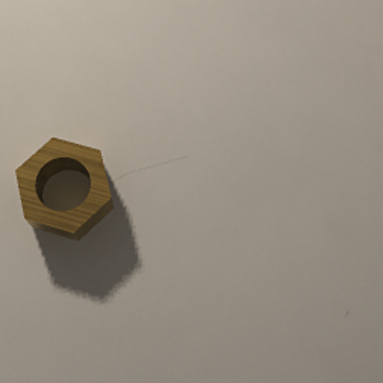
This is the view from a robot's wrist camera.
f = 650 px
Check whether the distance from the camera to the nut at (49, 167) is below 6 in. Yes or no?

No

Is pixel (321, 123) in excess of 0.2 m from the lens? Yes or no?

Yes

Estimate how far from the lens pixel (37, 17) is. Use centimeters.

About 32.0 cm

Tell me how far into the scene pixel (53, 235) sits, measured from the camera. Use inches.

About 11.6 in

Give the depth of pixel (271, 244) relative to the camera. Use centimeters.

About 29.9 cm

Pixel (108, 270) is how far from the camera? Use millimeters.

About 292 mm

